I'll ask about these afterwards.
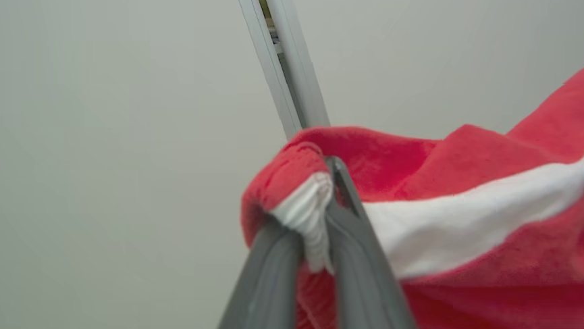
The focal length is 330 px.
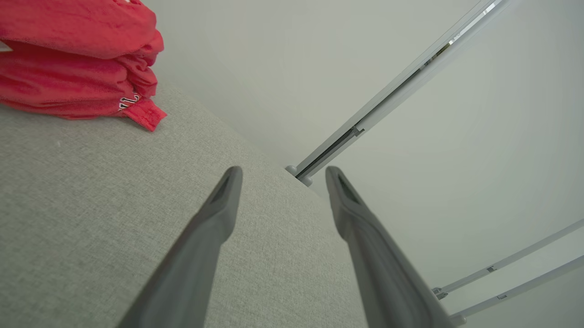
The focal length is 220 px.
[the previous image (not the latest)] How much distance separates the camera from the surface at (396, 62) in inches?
23 in
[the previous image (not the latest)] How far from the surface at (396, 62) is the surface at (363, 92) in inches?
4 in
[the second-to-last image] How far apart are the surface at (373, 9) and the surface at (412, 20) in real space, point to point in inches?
3 in
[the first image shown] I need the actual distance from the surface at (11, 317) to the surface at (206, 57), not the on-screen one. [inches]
16 in
